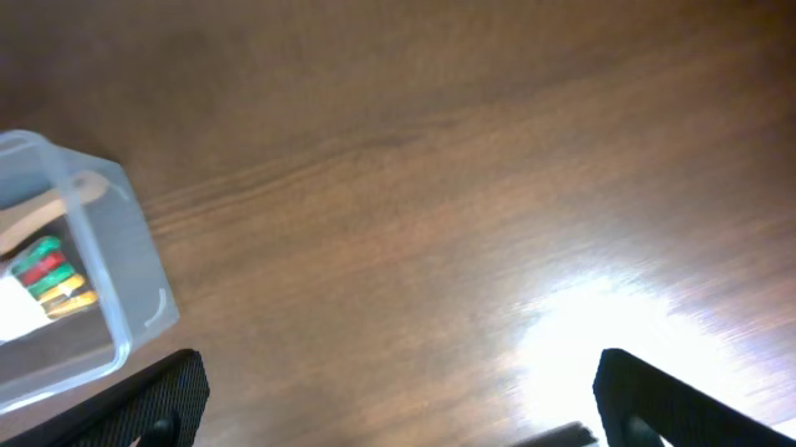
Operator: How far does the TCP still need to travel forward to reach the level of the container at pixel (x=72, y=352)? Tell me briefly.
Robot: To be level with the container at pixel (x=72, y=352), the gripper must still advance 8.9 in.
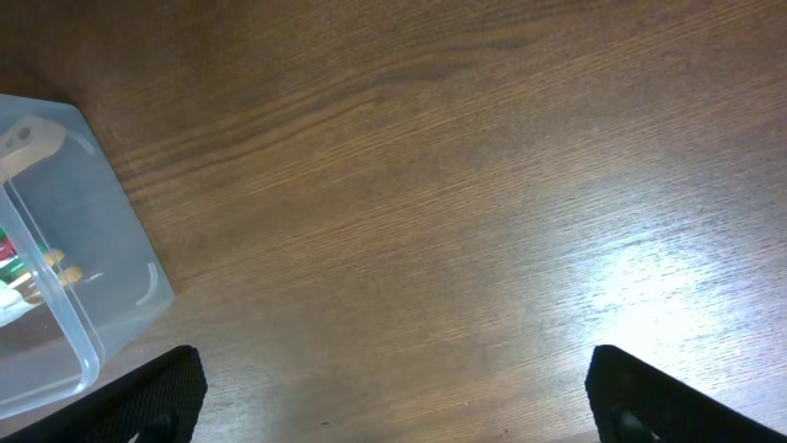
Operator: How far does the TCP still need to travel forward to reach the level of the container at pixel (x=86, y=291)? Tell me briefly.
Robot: To be level with the container at pixel (x=86, y=291), the gripper must still advance 4.8 in.
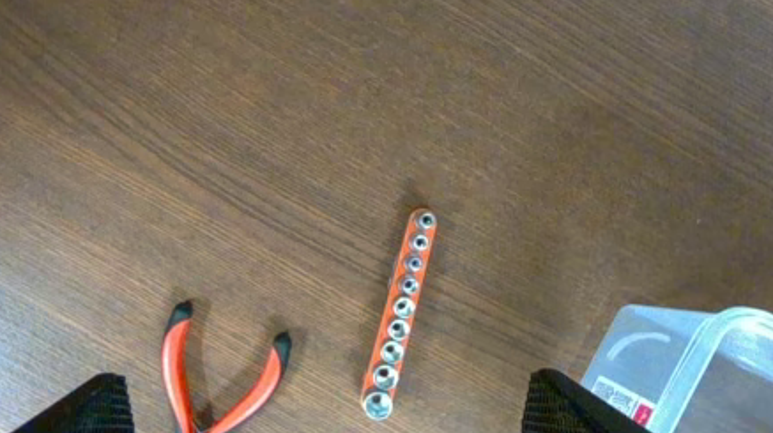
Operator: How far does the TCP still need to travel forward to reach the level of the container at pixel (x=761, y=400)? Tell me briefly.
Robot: To be level with the container at pixel (x=761, y=400), the gripper must still advance 7.4 in.
